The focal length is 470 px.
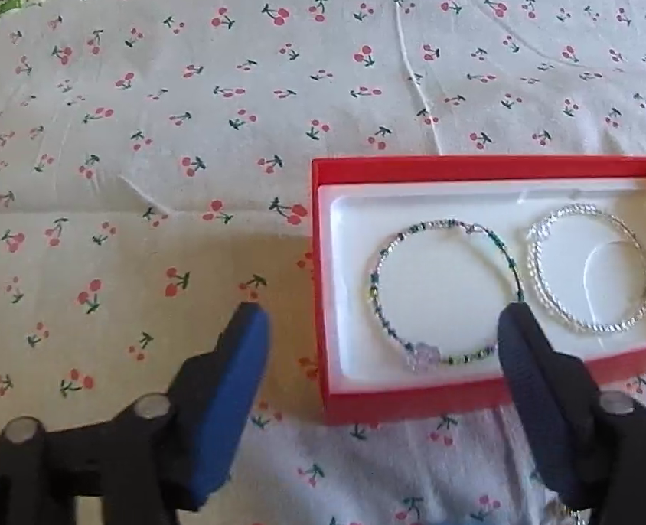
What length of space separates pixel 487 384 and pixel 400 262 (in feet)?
0.20

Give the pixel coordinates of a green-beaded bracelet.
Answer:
[392,324]

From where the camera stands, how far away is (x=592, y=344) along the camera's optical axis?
16.2 centimetres

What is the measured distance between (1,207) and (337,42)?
0.766 ft

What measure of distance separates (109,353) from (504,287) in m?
0.17

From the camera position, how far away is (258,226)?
0.737ft

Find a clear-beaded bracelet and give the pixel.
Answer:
(592,324)

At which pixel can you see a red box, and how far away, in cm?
(424, 168), 18.4 cm

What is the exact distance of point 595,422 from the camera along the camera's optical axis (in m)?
0.07

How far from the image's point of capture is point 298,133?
0.788 ft

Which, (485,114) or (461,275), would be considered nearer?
(461,275)

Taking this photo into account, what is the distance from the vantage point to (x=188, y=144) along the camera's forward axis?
233 mm

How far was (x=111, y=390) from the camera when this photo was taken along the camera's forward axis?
183 mm

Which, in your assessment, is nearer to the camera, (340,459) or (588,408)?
(588,408)

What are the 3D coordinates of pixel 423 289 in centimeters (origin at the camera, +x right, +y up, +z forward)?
(3.8, -1.1, 17.5)

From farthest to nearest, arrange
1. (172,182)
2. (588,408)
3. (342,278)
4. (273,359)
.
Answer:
(172,182), (273,359), (342,278), (588,408)

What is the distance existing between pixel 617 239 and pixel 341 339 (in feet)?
0.44

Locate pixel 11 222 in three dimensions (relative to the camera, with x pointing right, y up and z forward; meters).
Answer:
(-0.175, 0.015, 0.222)

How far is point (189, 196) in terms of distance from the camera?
0.747ft

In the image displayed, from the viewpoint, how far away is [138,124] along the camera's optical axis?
0.770 feet
